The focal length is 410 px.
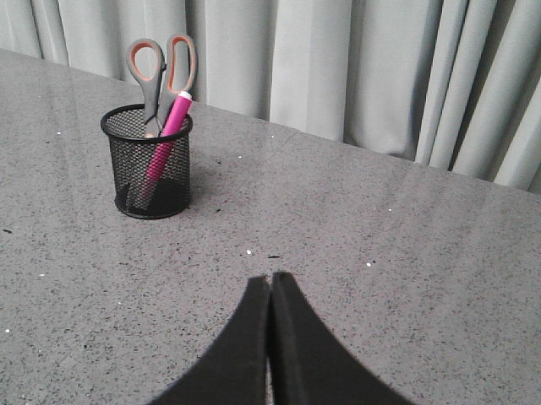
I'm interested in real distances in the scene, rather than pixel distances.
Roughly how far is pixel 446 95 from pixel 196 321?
1.532 ft

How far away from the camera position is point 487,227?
49.4cm

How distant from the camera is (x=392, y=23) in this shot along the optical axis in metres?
0.585

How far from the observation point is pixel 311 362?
0.071 meters

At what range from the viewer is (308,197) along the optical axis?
20.10 inches

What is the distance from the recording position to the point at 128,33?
0.736 metres

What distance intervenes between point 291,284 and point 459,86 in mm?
563

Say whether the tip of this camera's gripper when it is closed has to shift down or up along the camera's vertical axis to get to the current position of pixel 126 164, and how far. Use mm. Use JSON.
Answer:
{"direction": "up", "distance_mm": 61}

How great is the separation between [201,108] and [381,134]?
11.88 inches

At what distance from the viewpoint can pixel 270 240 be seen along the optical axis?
43.3 centimetres

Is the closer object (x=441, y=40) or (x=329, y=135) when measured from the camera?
(x=441, y=40)

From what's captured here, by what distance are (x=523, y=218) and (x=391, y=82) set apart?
0.261 m

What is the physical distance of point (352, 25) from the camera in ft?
1.980

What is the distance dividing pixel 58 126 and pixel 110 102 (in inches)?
4.31

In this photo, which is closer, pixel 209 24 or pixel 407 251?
pixel 407 251

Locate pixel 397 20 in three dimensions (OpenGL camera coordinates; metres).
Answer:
(0.172, 0.240, -0.579)

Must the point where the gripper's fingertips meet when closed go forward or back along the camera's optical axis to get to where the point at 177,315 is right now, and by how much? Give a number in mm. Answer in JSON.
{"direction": "forward", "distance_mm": 223}

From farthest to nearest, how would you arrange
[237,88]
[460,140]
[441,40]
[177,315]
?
[237,88] > [460,140] > [441,40] > [177,315]

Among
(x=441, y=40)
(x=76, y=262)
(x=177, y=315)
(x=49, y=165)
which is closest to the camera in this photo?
(x=177, y=315)

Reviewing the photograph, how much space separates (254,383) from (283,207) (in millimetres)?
421

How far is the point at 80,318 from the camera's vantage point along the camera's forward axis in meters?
0.327

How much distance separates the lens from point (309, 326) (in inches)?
3.30

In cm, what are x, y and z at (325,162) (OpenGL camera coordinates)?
(7.3, 4.4, -58.9)

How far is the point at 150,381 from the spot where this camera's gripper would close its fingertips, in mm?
217

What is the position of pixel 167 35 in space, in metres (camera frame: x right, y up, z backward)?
(-0.174, 0.260, -0.685)

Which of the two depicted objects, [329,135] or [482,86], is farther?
[329,135]

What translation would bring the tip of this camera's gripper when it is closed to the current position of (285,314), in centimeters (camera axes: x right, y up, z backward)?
(0.2, 0.6, 2.8)
